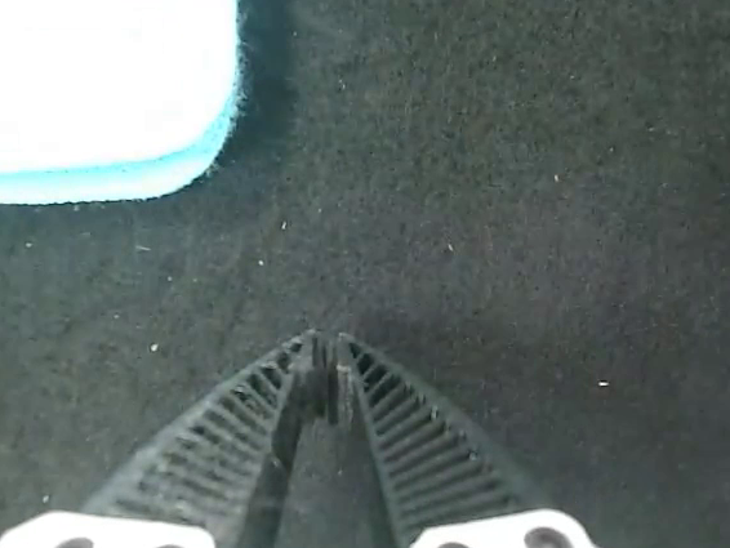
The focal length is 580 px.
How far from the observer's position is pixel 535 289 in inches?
5.54

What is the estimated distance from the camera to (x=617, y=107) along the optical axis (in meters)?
0.143

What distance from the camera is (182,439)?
93 mm

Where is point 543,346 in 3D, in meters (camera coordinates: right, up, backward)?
(0.043, -0.017, -0.140)

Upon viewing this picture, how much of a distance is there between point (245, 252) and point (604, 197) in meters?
0.087

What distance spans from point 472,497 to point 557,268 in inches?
2.80

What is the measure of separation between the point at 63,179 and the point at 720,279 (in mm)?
158

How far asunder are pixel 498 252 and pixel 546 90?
4.1 cm

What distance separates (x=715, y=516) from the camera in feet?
0.453

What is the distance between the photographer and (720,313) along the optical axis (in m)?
0.140

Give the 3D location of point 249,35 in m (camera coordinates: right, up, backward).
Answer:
(-0.029, 0.059, -0.144)

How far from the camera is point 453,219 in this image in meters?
0.142

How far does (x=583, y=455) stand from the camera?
13.9cm

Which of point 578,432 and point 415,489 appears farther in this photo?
point 578,432

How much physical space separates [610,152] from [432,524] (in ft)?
0.332

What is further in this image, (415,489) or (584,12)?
(584,12)

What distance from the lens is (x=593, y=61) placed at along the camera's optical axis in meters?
0.143

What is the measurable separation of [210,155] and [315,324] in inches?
1.90

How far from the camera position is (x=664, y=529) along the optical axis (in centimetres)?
13.8

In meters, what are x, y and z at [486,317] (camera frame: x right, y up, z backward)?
(0.029, -0.011, -0.140)

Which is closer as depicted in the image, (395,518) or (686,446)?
(395,518)
